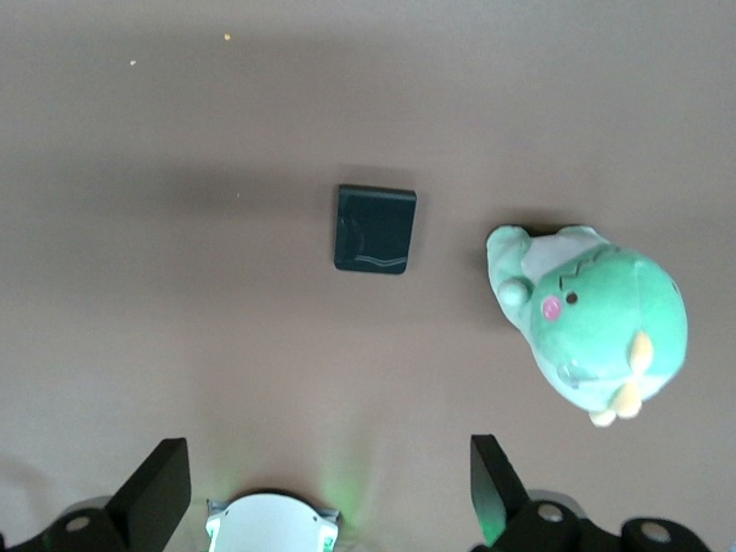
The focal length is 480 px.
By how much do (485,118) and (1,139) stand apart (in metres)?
0.431

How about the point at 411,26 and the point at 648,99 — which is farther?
the point at 648,99

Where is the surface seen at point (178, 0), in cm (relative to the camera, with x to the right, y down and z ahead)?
(-14.8, -21.6, 36.7)

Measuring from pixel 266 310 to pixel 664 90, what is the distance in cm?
42.0

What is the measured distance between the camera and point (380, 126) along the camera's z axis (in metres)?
0.415

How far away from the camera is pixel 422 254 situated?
0.477 m

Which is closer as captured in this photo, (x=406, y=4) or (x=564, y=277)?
(x=564, y=277)

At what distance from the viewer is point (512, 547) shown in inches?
3.64

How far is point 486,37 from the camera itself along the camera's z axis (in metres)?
0.379

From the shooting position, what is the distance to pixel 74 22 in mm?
374

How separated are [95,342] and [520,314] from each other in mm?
457

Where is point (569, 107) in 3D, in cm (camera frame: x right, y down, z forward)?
(17.1, -14.3, 40.5)

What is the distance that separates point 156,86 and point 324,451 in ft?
1.514

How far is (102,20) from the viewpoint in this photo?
0.374 m

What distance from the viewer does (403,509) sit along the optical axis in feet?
2.224

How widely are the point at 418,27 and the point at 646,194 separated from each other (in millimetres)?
258

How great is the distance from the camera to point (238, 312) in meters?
0.513

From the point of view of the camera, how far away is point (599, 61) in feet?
1.269

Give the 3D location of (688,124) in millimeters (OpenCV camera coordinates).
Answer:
(276, -131, 411)

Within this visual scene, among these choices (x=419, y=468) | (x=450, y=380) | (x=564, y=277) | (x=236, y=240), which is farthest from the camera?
(x=419, y=468)

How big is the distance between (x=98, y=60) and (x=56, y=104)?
0.192 feet

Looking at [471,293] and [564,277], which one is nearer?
[564,277]

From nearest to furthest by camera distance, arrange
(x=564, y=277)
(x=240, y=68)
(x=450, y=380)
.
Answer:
(x=564, y=277) < (x=240, y=68) < (x=450, y=380)
